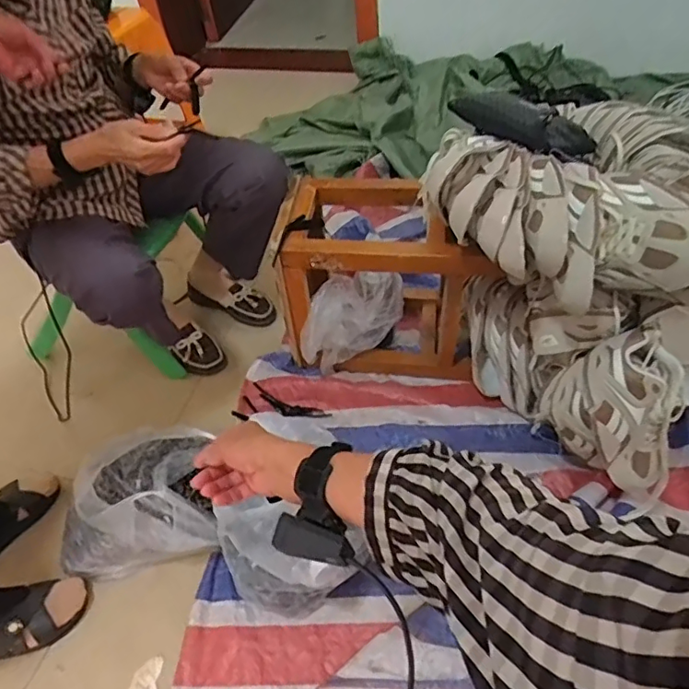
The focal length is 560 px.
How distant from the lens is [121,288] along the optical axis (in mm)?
807

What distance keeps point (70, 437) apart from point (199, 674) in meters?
0.553

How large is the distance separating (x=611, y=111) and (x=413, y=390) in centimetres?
57.4

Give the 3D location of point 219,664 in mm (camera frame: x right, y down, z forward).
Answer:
(-179, 458, 797)

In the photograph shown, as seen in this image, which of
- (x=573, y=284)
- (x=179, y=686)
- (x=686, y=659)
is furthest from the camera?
(x=179, y=686)

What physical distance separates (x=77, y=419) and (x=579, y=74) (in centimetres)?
170.0

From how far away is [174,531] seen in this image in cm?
86.1

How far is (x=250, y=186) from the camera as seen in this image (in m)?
0.970

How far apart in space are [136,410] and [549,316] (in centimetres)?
82.9

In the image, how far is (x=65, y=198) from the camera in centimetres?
95.4

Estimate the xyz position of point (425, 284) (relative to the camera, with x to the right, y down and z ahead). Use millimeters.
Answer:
(177, -132, 1220)

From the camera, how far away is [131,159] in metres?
0.821

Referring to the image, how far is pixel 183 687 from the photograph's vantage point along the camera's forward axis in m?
0.784

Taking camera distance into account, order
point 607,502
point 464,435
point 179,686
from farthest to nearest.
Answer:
point 464,435, point 607,502, point 179,686

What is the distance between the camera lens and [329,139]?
168.4 centimetres

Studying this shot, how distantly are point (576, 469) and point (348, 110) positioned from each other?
52.82 inches

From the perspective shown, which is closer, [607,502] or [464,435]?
[607,502]

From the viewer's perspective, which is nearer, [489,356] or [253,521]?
[253,521]

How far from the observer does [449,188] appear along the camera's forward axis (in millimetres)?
838

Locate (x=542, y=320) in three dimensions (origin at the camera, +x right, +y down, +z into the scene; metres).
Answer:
(0.306, -0.038, 0.863)

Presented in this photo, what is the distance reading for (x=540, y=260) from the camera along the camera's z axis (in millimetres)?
736

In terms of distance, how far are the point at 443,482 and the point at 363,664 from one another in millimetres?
510
